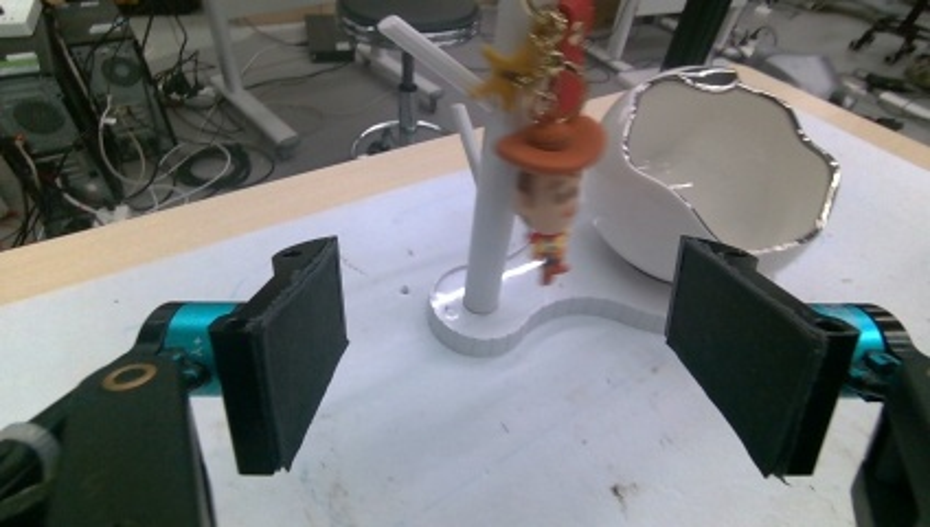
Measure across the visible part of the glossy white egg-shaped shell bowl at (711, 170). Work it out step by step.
True span ~ 13.8 cm
Opposite edges: (617, 251), (787, 108)
Apparent span = sqrt((787 - 617)**2 + (251 - 108)**2) = 222 px
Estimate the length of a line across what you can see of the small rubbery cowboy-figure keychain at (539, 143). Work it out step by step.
True span ~ 4.3 cm
Opposite edges: (498, 148), (605, 137)
Apparent span = sqrt((605 - 498)**2 + (148 - 137)**2) = 108 px
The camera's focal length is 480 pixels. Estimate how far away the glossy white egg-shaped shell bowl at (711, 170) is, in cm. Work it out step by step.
Distance from the camera = focal length * true span / apparent span = 480 * 13.8 / 222 = 29.8 cm
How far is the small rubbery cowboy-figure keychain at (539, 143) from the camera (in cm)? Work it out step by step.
Distance from the camera = focal length * true span / apparent span = 480 * 4.3 / 108 = 19.1 cm
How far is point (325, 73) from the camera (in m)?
1.85
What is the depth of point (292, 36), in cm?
207.4
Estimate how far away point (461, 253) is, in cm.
31.7
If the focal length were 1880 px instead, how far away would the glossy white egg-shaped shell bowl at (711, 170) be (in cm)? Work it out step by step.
Distance from the camera = focal length * true span / apparent span = 1880 * 13.8 / 222 = 116.9 cm
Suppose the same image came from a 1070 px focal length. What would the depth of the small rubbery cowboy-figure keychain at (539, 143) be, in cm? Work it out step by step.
Distance from the camera = focal length * true span / apparent span = 1070 * 4.3 / 108 = 42.6 cm
